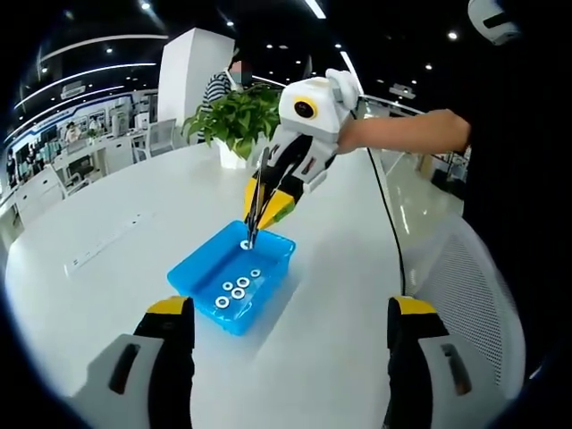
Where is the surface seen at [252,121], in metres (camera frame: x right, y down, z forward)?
(-0.129, -0.323, 0.589)

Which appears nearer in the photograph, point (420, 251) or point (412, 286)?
point (412, 286)

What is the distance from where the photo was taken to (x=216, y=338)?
191 millimetres

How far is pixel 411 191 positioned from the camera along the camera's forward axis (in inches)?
124.55

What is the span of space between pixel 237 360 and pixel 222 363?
0.019 m

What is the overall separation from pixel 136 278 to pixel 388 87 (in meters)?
6.289

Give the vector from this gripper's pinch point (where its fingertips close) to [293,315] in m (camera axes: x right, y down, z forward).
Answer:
(0.002, 0.083, 0.124)

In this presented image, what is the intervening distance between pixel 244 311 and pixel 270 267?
5.12 inches

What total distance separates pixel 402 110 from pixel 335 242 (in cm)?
623.0

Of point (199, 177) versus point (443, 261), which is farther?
point (199, 177)

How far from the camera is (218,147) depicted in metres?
1.035

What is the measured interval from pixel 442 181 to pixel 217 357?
5387 millimetres

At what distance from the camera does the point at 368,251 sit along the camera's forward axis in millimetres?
376

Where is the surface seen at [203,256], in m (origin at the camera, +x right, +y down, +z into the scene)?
(-0.133, 0.063, 0.265)

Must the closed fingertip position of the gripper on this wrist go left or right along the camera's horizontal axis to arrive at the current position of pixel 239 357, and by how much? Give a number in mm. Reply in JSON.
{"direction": "left", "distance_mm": 64}

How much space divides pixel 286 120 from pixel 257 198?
0.338 feet

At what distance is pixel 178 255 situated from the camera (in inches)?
11.90

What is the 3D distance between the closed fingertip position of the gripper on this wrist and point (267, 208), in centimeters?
10.5

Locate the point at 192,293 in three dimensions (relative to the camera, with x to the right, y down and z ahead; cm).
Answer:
(-14.4, 11.6, 23.6)

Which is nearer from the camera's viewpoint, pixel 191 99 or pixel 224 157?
pixel 224 157

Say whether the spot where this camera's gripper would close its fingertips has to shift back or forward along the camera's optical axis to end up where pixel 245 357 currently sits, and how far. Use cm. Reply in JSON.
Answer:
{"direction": "forward", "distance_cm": 6.1}

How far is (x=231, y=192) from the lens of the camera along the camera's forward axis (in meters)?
0.541

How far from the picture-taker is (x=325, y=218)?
0.475 meters

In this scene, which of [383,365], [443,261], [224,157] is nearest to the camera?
[383,365]

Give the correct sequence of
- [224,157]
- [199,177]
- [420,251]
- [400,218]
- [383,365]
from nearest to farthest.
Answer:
1. [383,365]
2. [420,251]
3. [199,177]
4. [224,157]
5. [400,218]

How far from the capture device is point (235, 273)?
11.36 inches

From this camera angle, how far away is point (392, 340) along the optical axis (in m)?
0.068
